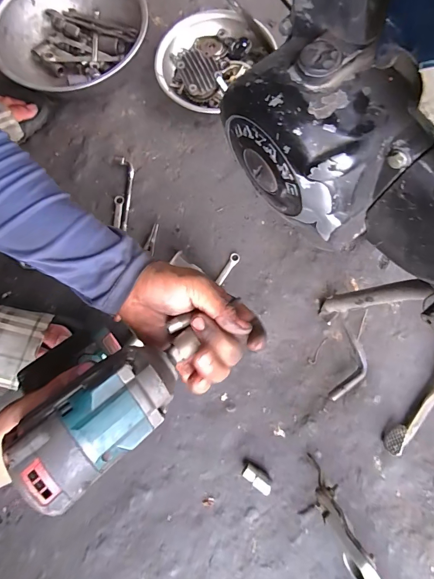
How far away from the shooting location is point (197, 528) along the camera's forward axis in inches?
19.40

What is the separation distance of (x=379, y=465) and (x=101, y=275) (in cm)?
45.7

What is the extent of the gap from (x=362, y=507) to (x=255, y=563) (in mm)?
159

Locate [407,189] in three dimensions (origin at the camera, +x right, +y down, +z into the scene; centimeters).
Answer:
(11.2, -6.0, 19.0)

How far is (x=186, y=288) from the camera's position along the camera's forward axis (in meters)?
0.288

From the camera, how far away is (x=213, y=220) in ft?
1.795

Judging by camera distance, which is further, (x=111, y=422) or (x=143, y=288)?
(x=143, y=288)

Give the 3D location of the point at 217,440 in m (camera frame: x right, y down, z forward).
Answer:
(0.002, 0.210, 0.505)

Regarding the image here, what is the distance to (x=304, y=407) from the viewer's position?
510 mm

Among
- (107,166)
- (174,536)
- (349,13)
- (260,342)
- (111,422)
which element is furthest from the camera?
(107,166)

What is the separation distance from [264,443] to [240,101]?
0.454 meters

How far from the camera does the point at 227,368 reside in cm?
30.0

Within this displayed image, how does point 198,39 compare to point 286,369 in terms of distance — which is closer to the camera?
point 286,369

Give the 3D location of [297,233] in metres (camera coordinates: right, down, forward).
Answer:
(0.132, -0.094, 0.537)

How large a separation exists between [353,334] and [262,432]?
192 millimetres

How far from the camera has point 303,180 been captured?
20.3cm

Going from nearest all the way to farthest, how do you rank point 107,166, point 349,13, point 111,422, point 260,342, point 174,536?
point 349,13
point 111,422
point 260,342
point 174,536
point 107,166

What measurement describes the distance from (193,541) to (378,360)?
1.165ft

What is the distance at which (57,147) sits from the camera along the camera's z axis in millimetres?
574

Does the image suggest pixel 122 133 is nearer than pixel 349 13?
No

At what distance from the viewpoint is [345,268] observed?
1.722ft

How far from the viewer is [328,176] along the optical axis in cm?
18.8

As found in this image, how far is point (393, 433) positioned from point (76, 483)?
41.9cm
